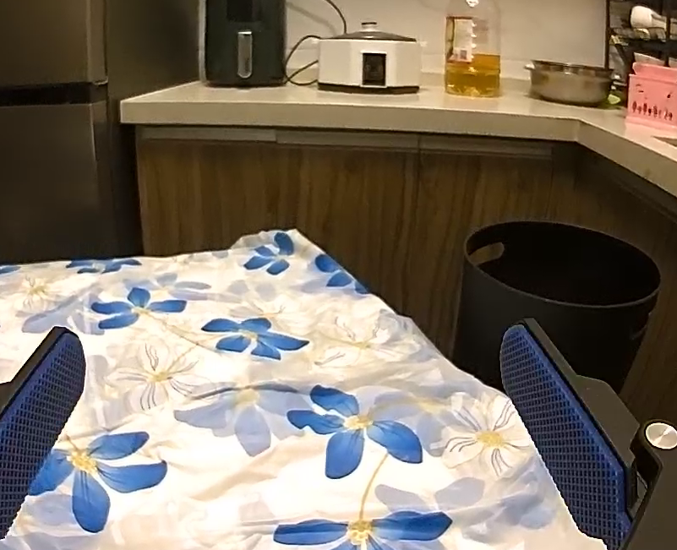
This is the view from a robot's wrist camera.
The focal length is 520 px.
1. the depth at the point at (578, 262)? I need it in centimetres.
60.8 centimetres
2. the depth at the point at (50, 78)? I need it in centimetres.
86.0 centimetres
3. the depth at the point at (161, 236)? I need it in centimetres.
114.8 centimetres
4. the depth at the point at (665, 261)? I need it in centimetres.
68.0 centimetres
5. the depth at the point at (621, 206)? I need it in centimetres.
83.0 centimetres
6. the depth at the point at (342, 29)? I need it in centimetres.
141.8 centimetres
